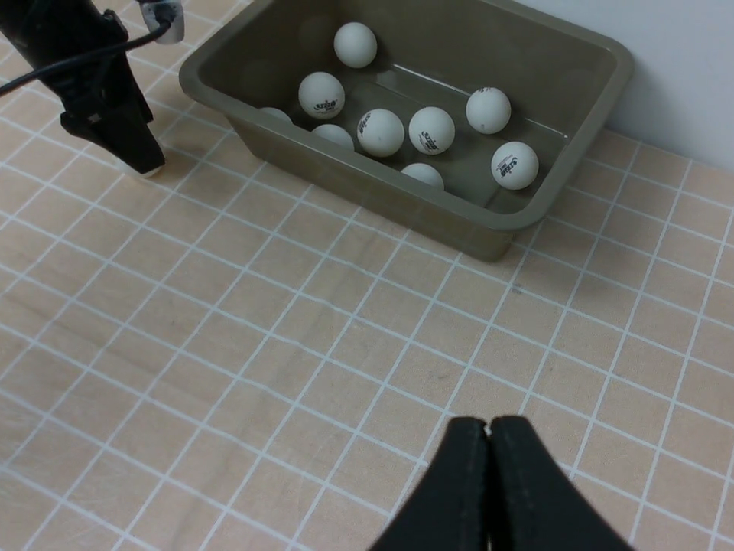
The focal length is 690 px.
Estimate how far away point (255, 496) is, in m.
0.446
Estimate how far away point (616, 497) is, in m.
0.457
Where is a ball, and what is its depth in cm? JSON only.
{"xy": [319, 90], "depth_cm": 60.3}
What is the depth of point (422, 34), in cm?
63.9
